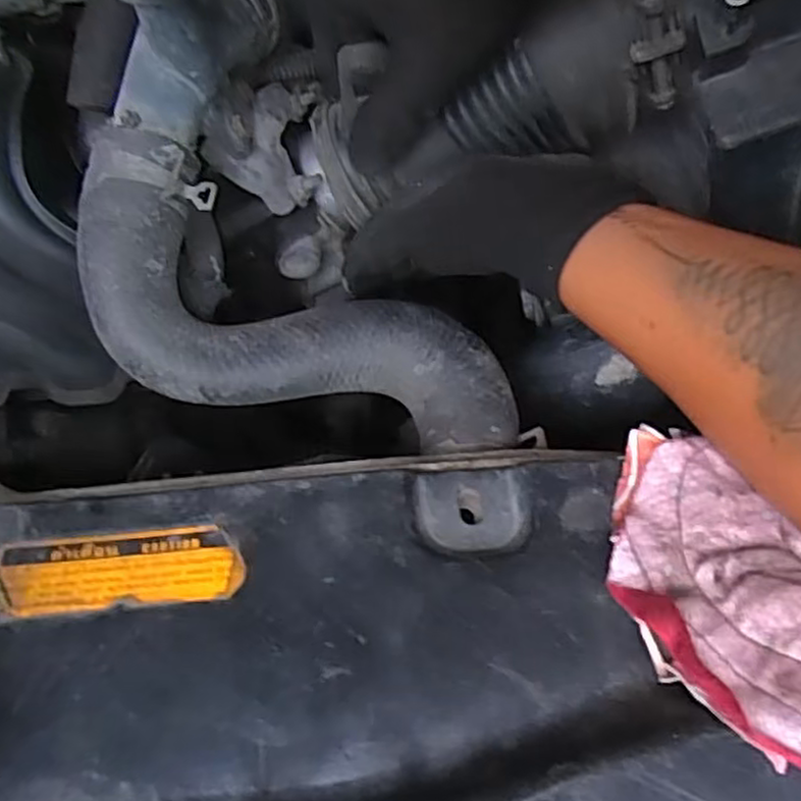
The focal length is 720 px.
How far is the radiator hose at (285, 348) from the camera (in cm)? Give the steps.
Edges: (86, 176), (512, 446)
Real span: about 20.1 cm
Span in the image = sqrt((512 - 86)^2 + (446 - 176)^2) = 504 px
Distance = focal length * real span / span in the image = 720 * 20.1 / 504 = 28.7 cm
